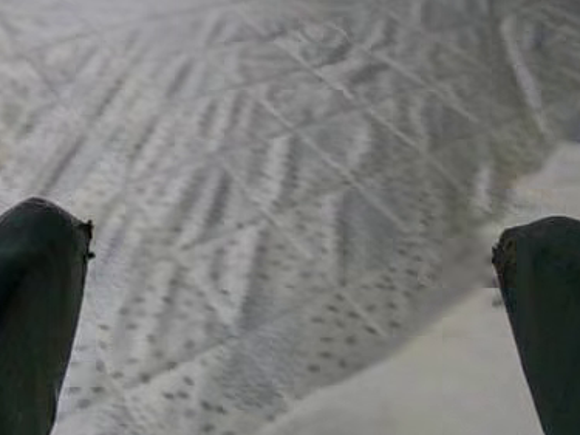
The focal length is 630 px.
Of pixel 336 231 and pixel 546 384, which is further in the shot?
pixel 336 231

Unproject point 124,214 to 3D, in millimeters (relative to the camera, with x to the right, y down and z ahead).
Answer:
(-156, -2, 580)

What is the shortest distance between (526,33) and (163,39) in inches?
19.23

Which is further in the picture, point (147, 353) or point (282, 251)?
point (282, 251)

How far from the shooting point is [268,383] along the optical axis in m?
0.47

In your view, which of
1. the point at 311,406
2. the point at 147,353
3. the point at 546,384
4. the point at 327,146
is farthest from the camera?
the point at 327,146

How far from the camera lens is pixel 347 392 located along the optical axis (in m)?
0.39

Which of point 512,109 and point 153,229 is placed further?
point 512,109

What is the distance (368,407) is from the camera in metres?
0.38

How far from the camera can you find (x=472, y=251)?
0.58m

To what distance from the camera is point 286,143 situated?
0.67m

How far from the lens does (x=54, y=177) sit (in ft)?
2.00

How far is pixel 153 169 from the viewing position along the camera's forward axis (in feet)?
2.06

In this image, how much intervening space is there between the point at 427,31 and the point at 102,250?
1.792 feet

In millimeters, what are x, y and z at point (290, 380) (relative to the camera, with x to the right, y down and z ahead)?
(-1, 122, 473)

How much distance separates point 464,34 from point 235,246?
0.49 metres

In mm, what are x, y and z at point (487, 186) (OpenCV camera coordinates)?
(197, -30, 650)

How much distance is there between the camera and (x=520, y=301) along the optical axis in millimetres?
102

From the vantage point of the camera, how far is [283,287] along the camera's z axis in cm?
53.4

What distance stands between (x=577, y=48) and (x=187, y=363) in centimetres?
67.9

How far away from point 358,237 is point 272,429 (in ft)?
0.72

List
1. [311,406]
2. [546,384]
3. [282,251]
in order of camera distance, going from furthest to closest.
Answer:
[282,251] → [311,406] → [546,384]

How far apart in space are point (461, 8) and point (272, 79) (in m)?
0.34
